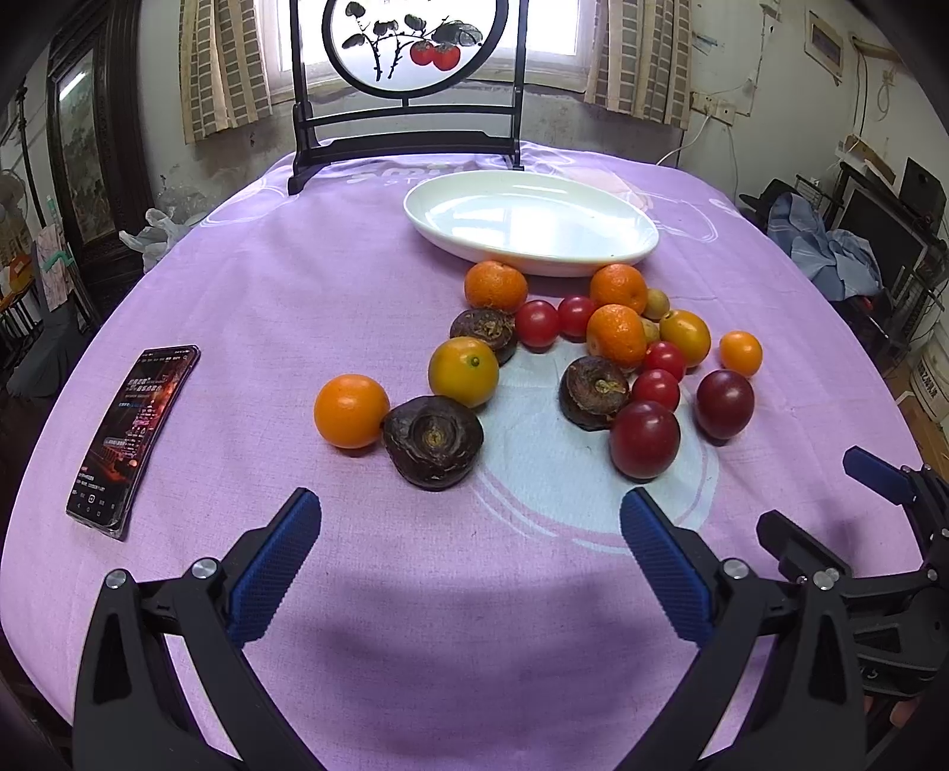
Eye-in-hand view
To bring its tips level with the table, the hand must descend 3.8 centimeters.
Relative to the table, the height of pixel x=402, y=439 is 2.2 centimeters.
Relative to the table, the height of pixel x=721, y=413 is 2.4 centimeters.
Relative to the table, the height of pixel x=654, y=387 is 2.3 centimeters.
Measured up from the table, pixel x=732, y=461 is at 0.0 centimeters.
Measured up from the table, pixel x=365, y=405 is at 2.6 centimeters.
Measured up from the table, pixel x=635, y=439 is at 2.5 centimeters.
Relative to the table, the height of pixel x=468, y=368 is 3.2 centimeters.
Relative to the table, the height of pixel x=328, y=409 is 2.6 centimeters.
